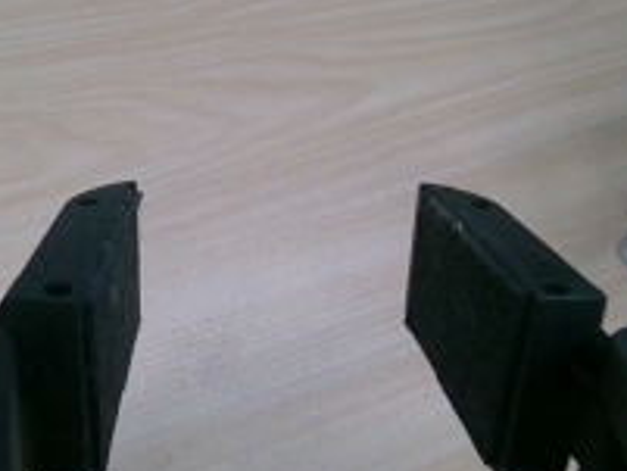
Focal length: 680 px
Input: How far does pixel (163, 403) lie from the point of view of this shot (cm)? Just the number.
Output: 17.0
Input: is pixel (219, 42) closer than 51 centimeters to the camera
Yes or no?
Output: yes
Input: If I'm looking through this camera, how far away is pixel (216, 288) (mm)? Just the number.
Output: 195
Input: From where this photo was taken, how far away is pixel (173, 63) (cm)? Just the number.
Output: 25.1
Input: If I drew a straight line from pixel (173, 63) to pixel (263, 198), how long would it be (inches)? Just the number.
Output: 2.8
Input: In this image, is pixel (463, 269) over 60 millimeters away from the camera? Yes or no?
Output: yes
